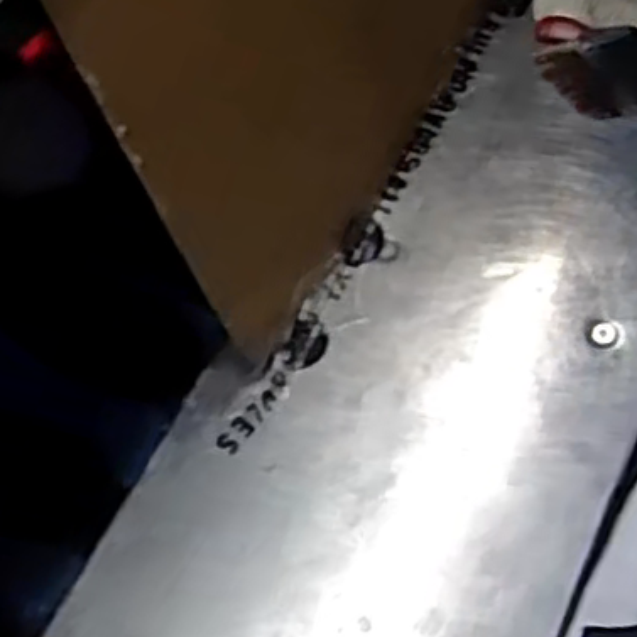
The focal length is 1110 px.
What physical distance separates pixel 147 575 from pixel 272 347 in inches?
5.30

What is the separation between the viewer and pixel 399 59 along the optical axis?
685mm

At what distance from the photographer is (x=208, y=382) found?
2.127 feet

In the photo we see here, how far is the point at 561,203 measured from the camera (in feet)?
2.18

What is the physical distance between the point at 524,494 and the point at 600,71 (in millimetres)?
303

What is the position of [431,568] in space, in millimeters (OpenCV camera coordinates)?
(59, 127, 580)

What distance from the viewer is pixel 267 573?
0.59 meters

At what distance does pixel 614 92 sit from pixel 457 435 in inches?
11.57

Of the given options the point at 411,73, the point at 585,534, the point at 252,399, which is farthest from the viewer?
the point at 411,73

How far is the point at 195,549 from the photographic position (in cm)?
60.2

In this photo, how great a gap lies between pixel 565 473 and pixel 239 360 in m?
0.19

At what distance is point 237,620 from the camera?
0.58m

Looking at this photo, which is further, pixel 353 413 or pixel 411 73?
pixel 411 73

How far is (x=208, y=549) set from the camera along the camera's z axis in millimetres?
603

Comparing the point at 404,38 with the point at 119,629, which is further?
the point at 404,38

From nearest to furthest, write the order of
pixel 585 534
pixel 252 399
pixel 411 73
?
pixel 585 534, pixel 252 399, pixel 411 73

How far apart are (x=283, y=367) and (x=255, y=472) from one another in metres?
0.06

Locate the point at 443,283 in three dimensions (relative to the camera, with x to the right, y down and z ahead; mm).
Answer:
(74, -21, 655)

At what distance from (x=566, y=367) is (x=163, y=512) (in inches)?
9.12

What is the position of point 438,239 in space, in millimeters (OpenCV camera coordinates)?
(73, -48, 668)

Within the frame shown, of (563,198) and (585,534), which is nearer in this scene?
(585,534)

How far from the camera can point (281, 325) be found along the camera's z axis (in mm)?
634

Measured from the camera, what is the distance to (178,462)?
62.2 centimetres
